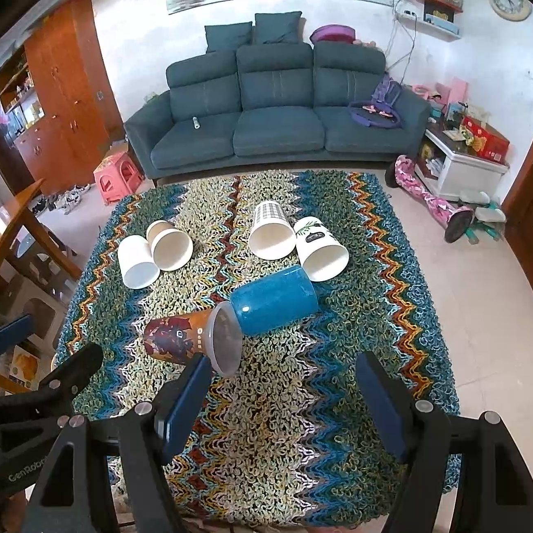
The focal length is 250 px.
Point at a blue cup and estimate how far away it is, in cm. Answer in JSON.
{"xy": [275, 300], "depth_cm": 30.0}
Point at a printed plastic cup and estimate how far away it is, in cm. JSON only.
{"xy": [322, 256], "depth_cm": 34.6}
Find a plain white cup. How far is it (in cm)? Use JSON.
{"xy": [138, 269], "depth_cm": 35.2}
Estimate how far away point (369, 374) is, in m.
0.10
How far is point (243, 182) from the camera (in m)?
0.52
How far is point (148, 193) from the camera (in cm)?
53.3
